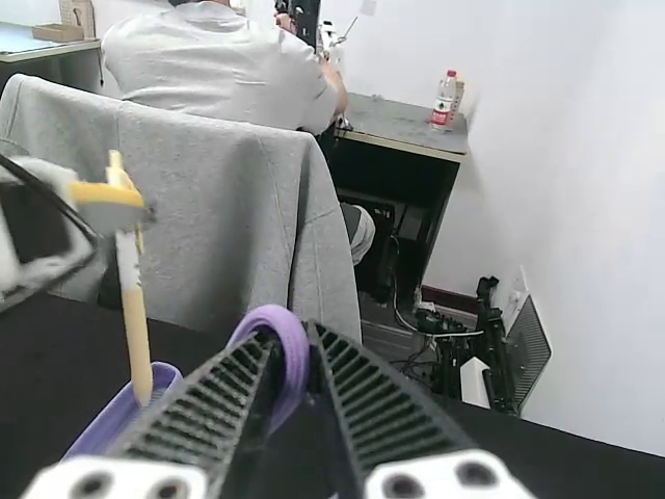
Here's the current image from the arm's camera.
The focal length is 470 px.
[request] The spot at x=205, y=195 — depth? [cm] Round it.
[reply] 66 cm or so.
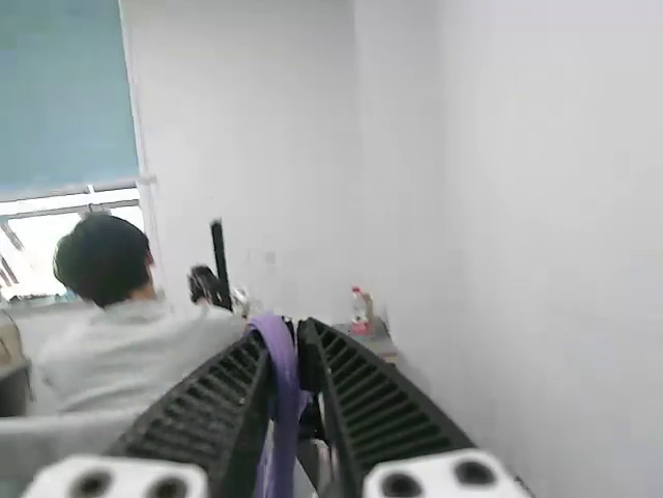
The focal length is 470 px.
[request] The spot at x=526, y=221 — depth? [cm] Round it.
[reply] 112 cm or so.
